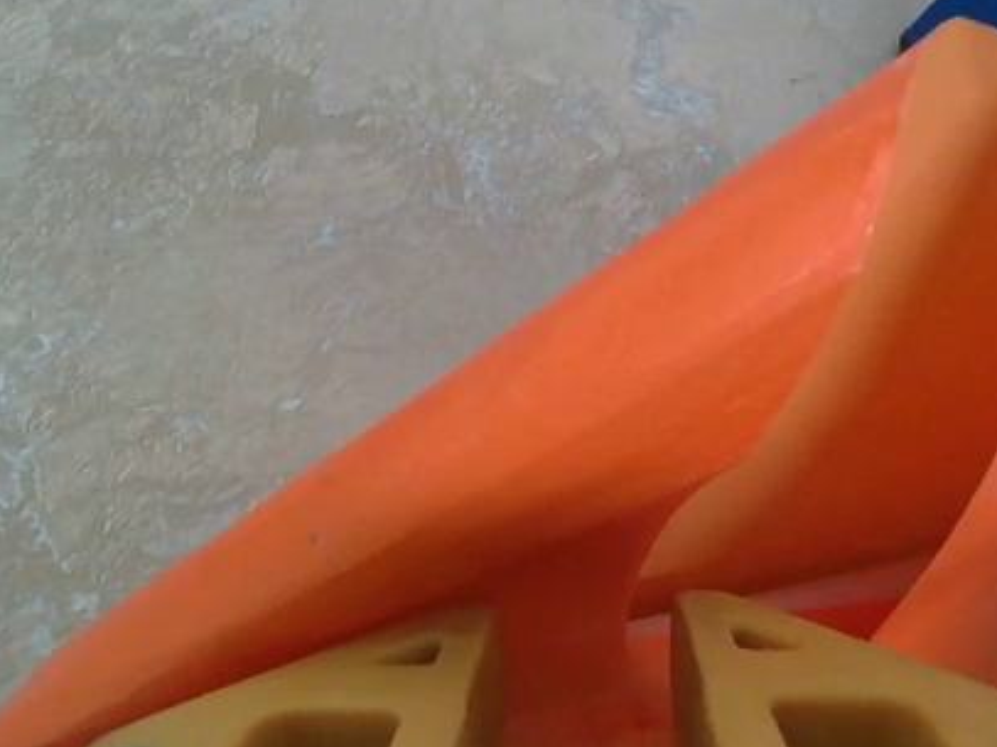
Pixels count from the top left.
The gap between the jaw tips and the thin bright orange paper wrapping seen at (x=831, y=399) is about 1.4 inches.
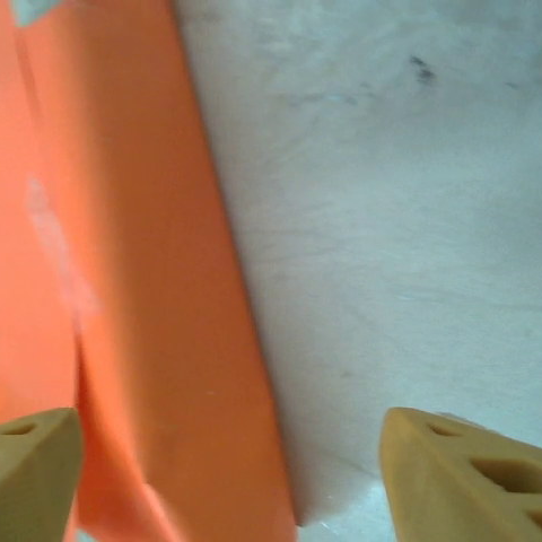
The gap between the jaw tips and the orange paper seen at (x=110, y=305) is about 3.1 inches.
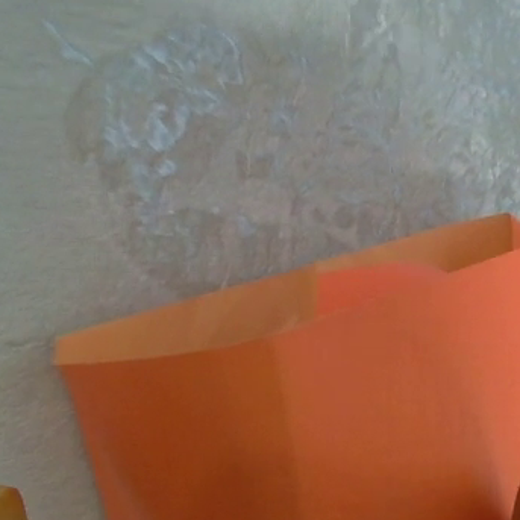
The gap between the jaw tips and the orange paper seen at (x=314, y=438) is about 0.9 inches.
